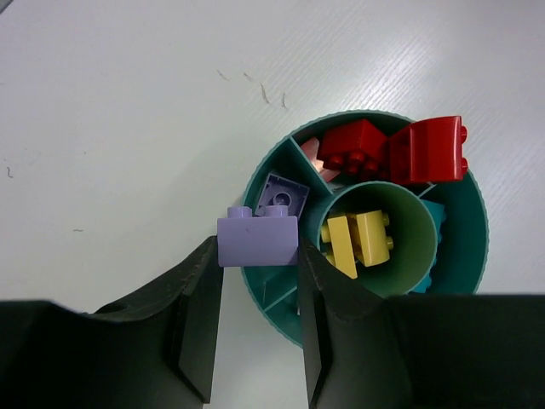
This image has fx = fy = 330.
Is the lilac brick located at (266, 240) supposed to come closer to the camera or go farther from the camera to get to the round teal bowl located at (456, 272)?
farther
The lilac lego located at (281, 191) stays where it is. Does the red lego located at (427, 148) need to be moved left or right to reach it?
left
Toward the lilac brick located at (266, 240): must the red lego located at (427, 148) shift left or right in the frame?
left
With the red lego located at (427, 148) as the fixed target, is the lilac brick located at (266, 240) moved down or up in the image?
up
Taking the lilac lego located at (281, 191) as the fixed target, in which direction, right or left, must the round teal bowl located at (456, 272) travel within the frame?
left
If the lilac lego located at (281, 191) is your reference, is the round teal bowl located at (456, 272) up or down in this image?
down
